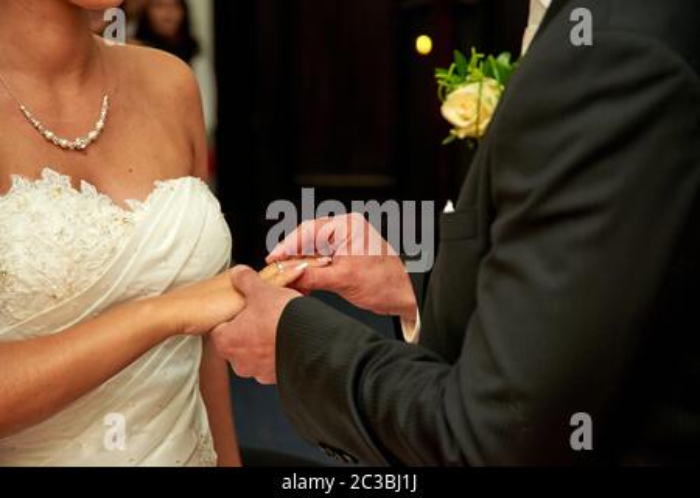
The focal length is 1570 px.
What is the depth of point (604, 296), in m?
0.912
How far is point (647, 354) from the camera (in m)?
0.930
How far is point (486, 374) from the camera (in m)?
0.938
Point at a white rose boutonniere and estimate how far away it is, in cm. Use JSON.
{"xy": [472, 92], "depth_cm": 165.6}
